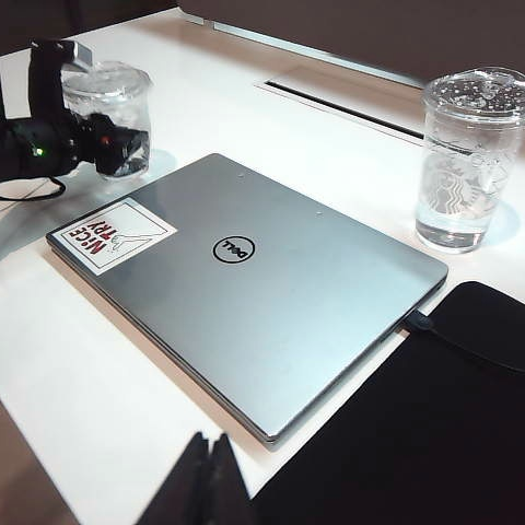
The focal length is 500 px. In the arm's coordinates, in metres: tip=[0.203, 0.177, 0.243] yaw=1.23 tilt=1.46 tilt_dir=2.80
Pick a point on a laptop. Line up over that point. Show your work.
Laptop: pixel (254, 283)
Where the gripper would land: below the image
Offset right in the image: about -0.004 m
Offset up in the image: about 0.278 m
Image right, in the arm's axes = (cos(yaw), sin(yaw)) = (cos(1.23), sin(1.23)) = (0.334, 0.942)
Image up, in the arm's axes = (-sin(yaw), cos(yaw)) = (-0.942, 0.334)
Move = offset right * image right + offset up * image up = -0.004 * (0.334, 0.942) + 0.278 * (-0.942, 0.334) = (-0.263, 0.089) m
Target = tip + move = (0.203, 0.177) + (-0.263, 0.089) = (-0.060, 0.266) m
Distance to move = sqrt((-0.263)^2 + 0.089^2) = 0.278 m
Already lined up (within 0.02 m)? 0.278 >= 0.02, so no
